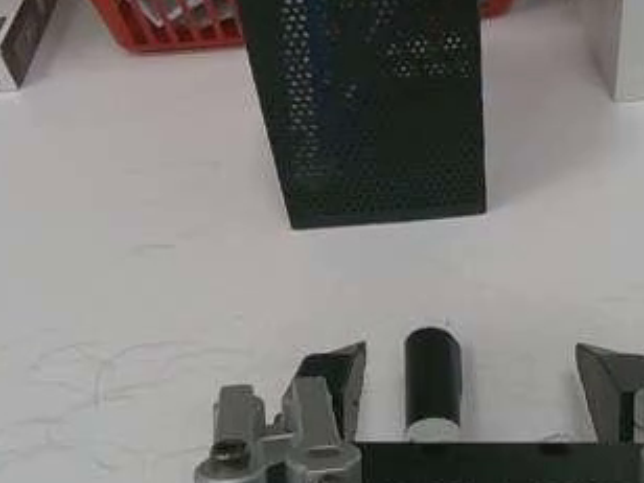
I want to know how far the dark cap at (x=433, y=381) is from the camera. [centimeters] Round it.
23
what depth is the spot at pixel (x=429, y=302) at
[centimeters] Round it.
27
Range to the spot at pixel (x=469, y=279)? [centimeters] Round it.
27
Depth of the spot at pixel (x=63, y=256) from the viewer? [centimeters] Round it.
31
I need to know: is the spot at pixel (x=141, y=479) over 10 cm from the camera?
yep
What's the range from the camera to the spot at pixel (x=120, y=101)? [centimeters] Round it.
38
